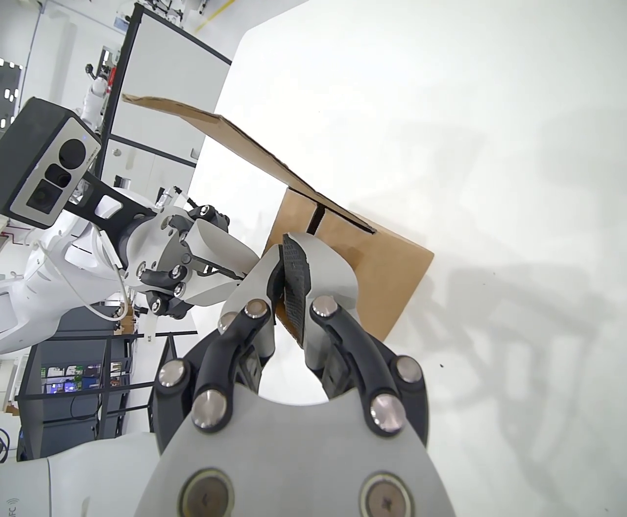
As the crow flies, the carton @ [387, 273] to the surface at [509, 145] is 4 in.
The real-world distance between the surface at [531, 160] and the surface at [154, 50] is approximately 36 in.
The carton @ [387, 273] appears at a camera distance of 5 in.
